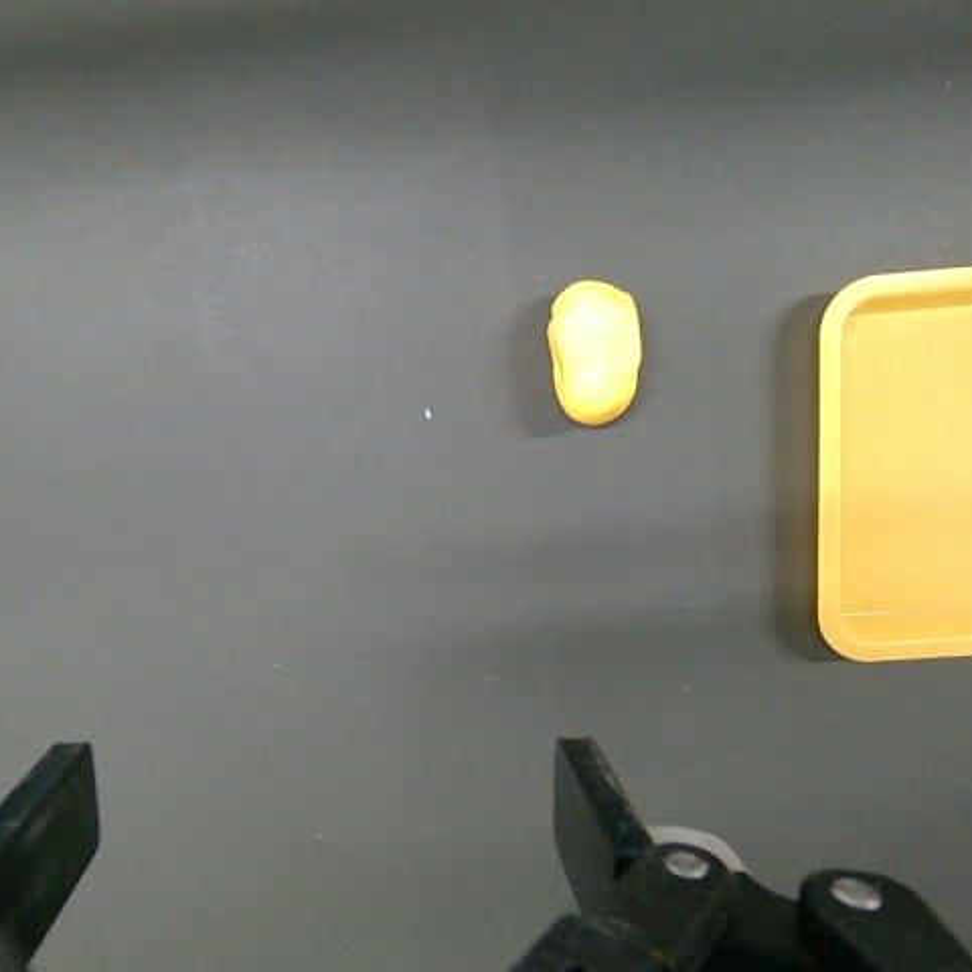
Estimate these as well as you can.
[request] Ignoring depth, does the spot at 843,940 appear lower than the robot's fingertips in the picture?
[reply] Yes
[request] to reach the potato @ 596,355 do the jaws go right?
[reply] Yes
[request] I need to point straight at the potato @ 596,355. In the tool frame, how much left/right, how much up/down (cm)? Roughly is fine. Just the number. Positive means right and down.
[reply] (15, -12)
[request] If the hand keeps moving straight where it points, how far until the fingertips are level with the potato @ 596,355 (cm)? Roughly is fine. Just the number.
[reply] 35
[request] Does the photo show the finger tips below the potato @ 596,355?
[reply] Yes
